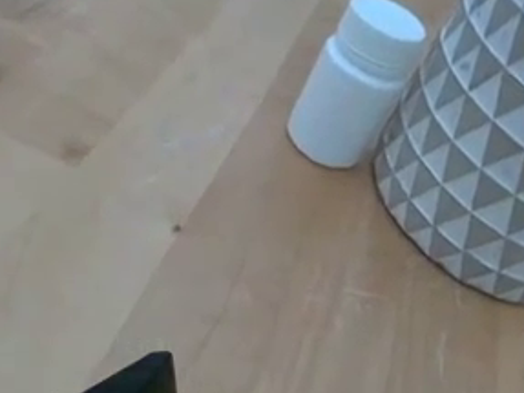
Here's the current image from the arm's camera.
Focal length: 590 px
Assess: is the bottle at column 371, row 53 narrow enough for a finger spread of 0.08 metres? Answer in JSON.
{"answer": true}

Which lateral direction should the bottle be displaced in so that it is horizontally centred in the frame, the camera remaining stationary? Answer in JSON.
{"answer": "left"}

